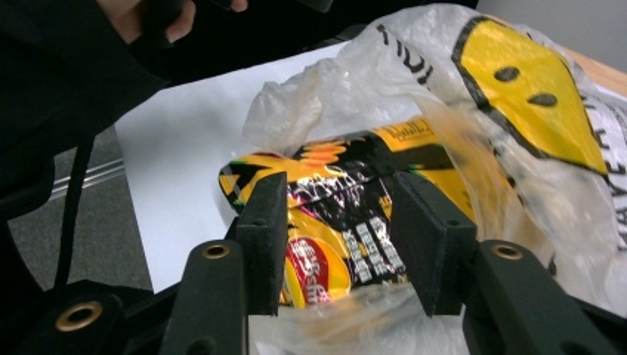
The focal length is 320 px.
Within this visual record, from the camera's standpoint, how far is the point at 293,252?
16.2 centimetres

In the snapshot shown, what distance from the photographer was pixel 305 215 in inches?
6.94

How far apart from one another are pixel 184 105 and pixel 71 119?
0.154m

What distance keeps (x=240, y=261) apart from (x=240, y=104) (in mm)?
310

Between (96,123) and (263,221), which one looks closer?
(263,221)

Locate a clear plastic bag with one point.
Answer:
(518, 95)

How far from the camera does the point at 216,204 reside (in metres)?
0.261

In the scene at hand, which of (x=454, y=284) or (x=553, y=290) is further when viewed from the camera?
(x=454, y=284)

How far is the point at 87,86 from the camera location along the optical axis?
19.7 cm

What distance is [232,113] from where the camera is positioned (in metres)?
0.340

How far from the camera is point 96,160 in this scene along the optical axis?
48.13 inches

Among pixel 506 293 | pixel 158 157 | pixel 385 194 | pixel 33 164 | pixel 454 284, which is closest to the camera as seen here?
pixel 506 293

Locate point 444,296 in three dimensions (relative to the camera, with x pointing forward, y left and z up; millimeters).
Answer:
(75, -31, -28)

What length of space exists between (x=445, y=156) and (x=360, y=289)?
0.100m

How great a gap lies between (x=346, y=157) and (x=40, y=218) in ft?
4.130

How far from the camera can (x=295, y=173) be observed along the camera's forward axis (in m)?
0.193

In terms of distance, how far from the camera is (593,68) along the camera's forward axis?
415mm

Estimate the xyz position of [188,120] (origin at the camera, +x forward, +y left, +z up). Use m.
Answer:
(0.334, 0.130, 0.059)
